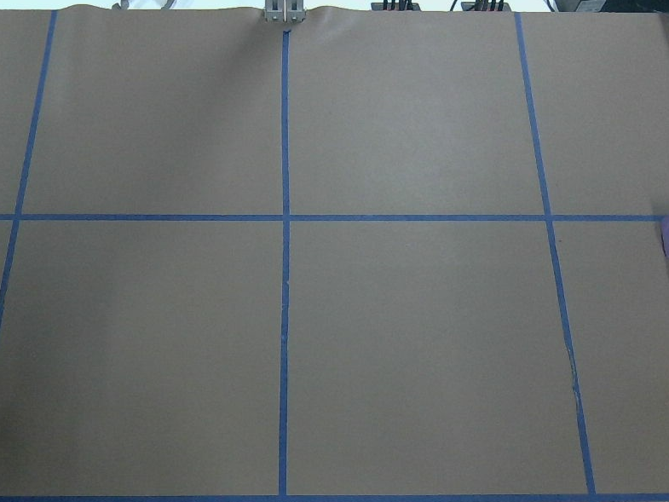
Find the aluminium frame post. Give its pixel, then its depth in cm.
(284, 2), 98.7 cm
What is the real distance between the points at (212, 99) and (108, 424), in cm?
53.8
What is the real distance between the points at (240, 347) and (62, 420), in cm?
25.3
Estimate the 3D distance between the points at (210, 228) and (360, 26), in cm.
45.8
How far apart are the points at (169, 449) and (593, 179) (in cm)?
75.1
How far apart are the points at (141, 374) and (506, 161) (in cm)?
64.2
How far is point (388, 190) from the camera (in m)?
0.92
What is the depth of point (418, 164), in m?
0.94
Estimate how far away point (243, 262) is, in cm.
87.1
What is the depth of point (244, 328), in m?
0.84
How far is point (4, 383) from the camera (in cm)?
80.4
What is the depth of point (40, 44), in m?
1.02
